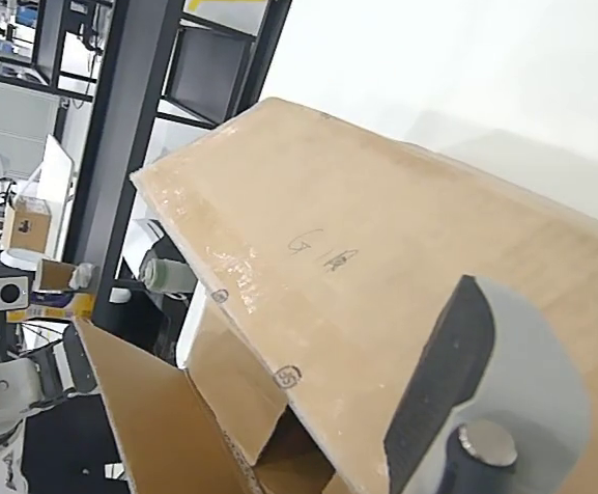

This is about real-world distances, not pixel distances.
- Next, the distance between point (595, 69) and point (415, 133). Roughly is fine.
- My estimate is 6 in.
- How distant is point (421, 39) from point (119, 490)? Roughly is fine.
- I get 37 in.
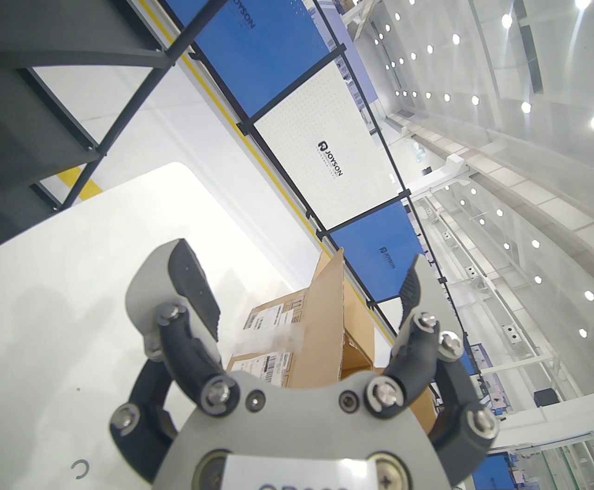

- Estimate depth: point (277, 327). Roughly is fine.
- Around 15 in.
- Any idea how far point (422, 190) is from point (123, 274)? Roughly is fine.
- It's about 234 in.
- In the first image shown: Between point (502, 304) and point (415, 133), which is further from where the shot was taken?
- Point (415, 133) is further away.
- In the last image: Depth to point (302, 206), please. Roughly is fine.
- About 114 in.
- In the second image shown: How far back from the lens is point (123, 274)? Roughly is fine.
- Its depth is about 13 in.
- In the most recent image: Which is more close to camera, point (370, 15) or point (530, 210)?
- That would be point (530, 210).
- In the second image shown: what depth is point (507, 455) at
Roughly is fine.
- Point (507, 455) sits about 158 in away.
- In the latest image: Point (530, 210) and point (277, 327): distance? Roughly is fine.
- Best guess: 230 in.
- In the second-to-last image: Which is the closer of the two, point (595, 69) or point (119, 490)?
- Point (595, 69) is nearer the lens.
